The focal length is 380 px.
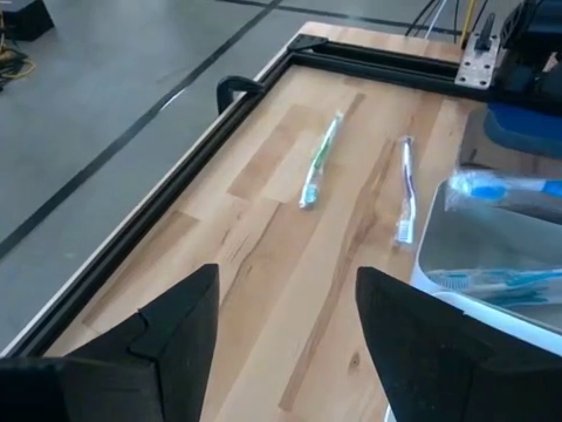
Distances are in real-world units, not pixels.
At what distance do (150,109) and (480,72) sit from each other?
6.110ft

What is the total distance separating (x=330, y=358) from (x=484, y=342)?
0.32 m

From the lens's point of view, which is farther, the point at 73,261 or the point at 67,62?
the point at 67,62

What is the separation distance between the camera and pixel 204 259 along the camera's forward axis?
43.1 centimetres

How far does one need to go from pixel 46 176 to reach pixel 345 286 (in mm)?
1853

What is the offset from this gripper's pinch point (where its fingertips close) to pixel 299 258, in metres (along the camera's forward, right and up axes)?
(0.322, 0.018, -0.034)

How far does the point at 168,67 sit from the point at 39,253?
4.839ft

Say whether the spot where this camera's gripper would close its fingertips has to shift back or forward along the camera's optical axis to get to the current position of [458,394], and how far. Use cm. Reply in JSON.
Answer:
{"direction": "back", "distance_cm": 4.5}

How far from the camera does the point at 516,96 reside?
59.2 centimetres

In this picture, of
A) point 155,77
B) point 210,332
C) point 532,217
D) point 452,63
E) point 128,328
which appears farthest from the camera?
point 155,77

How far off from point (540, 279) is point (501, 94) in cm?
35.4

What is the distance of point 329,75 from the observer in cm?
68.5

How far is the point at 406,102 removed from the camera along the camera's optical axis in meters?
0.62

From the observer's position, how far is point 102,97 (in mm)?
2213

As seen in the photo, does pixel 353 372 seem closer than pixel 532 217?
Yes

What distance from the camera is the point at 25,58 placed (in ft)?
8.20

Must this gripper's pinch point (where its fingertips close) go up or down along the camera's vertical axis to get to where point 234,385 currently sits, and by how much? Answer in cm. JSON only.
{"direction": "down", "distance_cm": 13.9}

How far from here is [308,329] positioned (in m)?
0.38

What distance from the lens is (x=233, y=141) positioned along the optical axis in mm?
570

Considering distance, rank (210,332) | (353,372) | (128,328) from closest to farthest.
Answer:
1. (128,328)
2. (210,332)
3. (353,372)

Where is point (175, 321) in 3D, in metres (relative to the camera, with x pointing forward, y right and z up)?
(0.069, -0.020, -0.021)

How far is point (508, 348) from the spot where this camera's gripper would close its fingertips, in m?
0.06

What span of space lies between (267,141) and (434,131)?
247mm

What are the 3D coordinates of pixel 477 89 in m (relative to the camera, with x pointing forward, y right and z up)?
(0.612, 0.305, 0.189)

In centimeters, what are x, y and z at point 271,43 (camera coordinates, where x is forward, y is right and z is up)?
(256.1, -7.2, 112.5)

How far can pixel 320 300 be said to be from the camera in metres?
0.40

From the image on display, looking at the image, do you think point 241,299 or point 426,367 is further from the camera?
point 241,299
